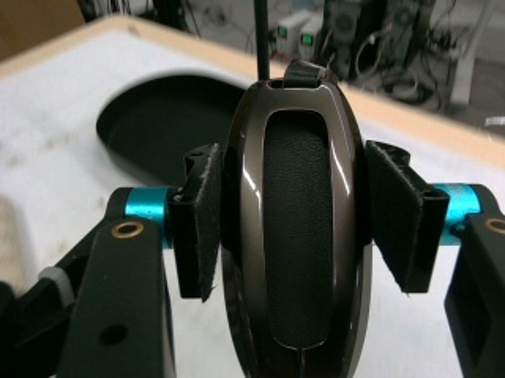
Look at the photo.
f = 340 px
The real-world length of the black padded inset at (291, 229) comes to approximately 65 millimeters.
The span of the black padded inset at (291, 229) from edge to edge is 18 millimeters.
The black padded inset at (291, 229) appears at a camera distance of 94 millimeters.
